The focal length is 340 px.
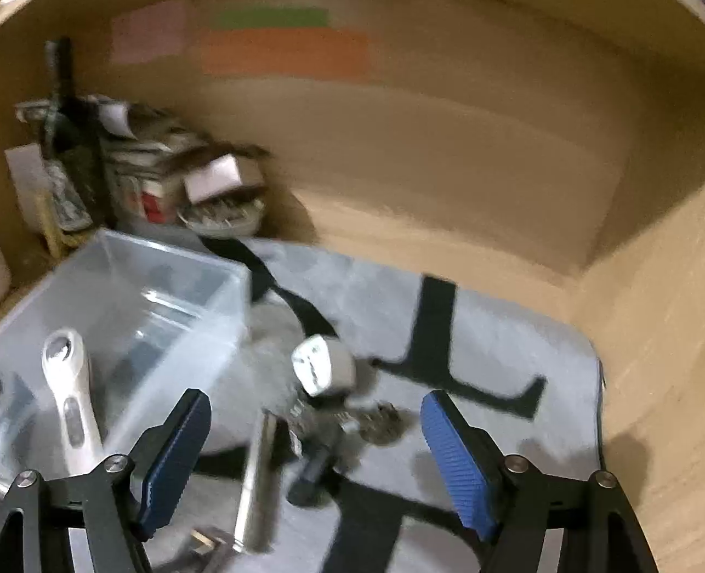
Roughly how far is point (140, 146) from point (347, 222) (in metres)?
0.278

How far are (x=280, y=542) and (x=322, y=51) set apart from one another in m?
0.446

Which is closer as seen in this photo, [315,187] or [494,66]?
[494,66]

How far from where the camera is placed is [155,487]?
58 mm

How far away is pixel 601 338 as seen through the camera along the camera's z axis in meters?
0.297

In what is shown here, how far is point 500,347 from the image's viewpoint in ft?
1.045

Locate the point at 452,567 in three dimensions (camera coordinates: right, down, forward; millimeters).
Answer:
(72, 179, 157)

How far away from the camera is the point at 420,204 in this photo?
39.8 centimetres

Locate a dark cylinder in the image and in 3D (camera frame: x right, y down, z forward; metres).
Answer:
[315,473], at (-0.021, 0.117, 0.188)

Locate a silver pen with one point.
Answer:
(256, 483)

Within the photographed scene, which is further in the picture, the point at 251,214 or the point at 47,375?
the point at 251,214

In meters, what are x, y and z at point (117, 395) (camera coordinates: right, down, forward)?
(-0.188, 0.085, 0.214)

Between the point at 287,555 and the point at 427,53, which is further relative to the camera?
the point at 427,53

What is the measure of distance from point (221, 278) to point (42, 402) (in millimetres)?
201

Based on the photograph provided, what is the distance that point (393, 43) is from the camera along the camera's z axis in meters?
0.292

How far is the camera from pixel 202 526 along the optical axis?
15.8 cm

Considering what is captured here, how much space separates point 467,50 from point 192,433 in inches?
15.30

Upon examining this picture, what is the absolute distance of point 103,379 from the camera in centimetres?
22.0

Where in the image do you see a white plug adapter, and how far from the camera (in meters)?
(319, 366), 0.238 meters

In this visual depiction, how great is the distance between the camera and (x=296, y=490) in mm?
180
